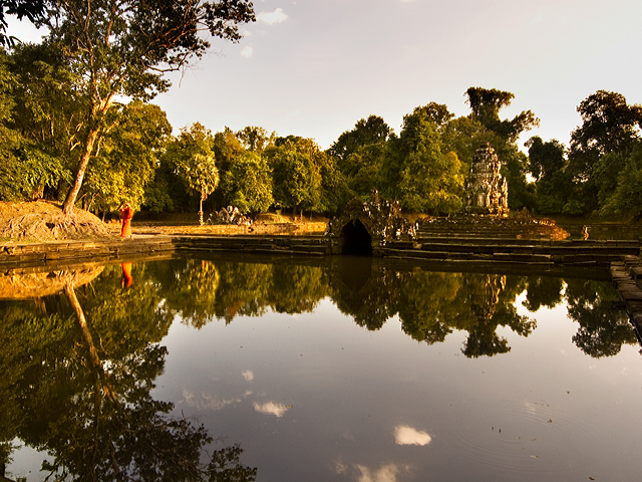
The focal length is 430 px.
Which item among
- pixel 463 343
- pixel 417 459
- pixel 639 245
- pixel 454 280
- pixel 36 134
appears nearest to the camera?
pixel 417 459

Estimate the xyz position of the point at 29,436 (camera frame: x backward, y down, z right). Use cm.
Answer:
(-275, 128, -191)

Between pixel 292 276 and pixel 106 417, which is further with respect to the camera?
pixel 292 276

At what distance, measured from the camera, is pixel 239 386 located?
361 cm

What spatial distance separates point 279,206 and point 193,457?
4522 centimetres

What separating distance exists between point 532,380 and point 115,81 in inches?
760

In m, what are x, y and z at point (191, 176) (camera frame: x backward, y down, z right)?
(-35.15, -5.35, -10.74)

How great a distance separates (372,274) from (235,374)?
7012mm

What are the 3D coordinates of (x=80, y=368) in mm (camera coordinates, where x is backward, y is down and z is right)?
(-3915, 1178, -2231)

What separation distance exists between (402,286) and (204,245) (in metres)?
11.5

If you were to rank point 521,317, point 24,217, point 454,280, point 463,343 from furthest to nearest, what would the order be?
point 24,217
point 454,280
point 521,317
point 463,343

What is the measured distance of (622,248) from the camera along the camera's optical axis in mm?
12551

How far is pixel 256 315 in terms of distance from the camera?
630cm

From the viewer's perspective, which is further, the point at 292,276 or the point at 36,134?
the point at 36,134

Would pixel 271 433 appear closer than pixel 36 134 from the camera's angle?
Yes

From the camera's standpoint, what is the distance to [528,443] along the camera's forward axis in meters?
2.71

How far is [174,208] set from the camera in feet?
143

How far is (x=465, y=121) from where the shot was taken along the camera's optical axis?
4510 cm

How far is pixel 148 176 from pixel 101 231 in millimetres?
6111

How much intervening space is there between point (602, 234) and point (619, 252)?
1879 cm

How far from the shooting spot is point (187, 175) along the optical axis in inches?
1409

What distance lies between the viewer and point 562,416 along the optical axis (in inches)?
121

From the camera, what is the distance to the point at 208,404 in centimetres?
324
